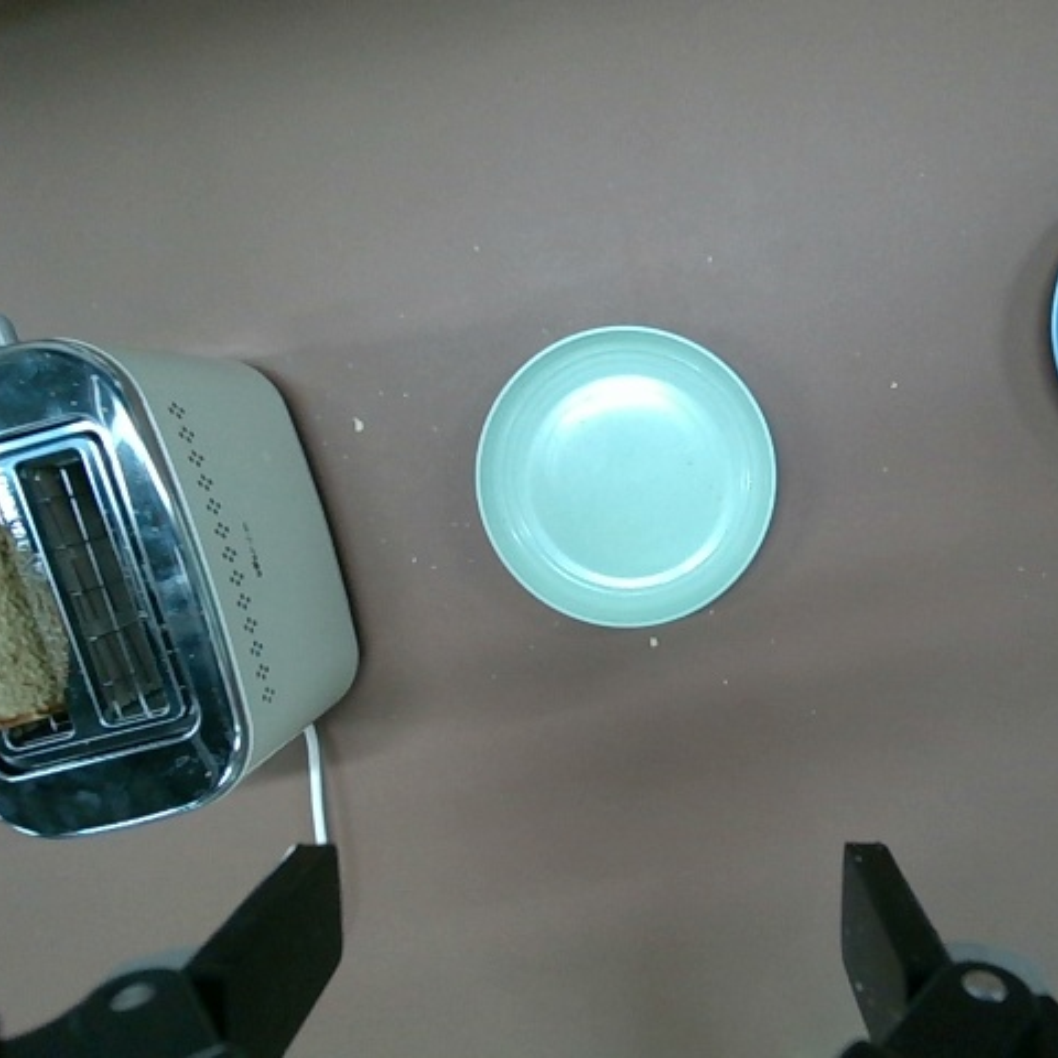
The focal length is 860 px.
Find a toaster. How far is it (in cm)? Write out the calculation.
Pixel: (144, 474)
Opposite edges: (127, 352), (166, 815)
Size in the image = sqrt((166 - 127)^2 + (815 - 352)^2) = 465 px
Physical size: about 23.8 cm
Depth = focal length * physical size / size in the image = 860 * 23.8 / 465 = 44.0 cm
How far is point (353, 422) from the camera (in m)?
0.589
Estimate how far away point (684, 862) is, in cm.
62.6
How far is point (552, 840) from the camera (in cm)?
62.7
